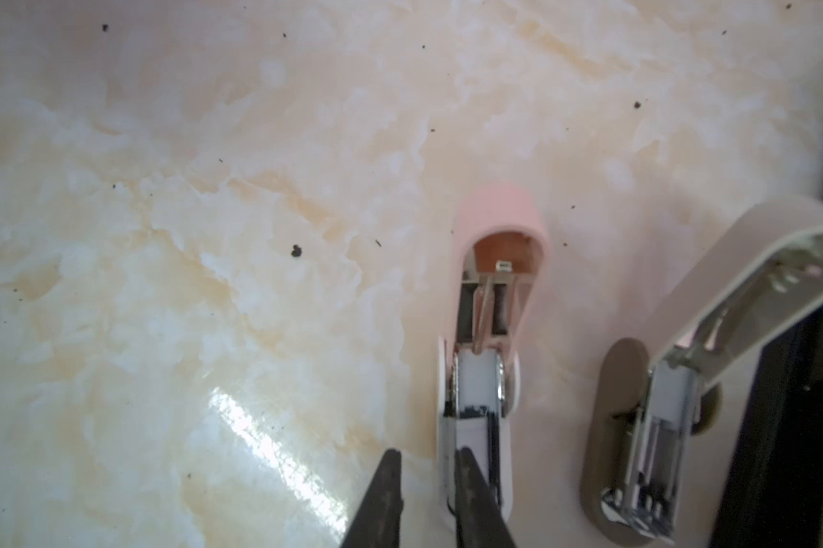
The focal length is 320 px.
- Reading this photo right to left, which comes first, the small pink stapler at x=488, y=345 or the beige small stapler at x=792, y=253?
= the beige small stapler
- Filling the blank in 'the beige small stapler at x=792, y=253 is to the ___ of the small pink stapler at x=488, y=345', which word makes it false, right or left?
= left
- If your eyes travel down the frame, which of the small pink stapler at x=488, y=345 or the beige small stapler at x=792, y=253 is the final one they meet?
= the small pink stapler
